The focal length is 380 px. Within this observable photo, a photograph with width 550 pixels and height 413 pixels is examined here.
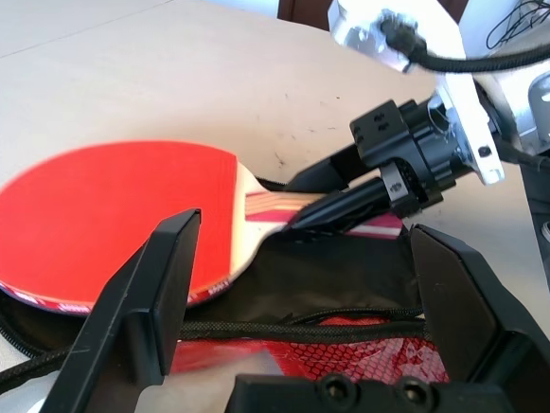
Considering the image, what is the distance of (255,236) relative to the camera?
9.35 inches

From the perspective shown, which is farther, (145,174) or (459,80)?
(145,174)

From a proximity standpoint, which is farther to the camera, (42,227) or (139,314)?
(42,227)

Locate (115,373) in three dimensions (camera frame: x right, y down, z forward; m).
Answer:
(-0.031, 0.032, 0.071)

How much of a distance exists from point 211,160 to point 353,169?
0.107m

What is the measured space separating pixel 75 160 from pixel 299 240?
167 millimetres

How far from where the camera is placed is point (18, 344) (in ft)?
0.614

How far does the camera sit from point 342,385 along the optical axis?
61 mm

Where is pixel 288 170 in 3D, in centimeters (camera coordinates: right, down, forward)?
(1.2, -3.2, 33.5)

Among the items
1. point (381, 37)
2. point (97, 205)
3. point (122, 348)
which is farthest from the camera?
point (97, 205)

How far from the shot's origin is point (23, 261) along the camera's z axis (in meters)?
0.196

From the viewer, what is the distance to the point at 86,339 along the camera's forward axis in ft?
0.229

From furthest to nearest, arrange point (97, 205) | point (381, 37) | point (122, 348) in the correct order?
point (97, 205) → point (381, 37) → point (122, 348)

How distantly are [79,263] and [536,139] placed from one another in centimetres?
25.1

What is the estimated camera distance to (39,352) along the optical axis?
0.185 m

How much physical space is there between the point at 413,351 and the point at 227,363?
0.336 ft

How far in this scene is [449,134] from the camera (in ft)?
0.658

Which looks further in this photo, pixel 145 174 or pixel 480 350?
pixel 145 174

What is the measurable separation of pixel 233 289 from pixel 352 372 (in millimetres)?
84

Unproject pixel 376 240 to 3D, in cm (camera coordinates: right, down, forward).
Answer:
(7.4, 2.5, 27.4)

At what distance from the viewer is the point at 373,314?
0.225 meters

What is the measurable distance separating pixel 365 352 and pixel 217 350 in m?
0.080

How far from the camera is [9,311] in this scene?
20.2cm
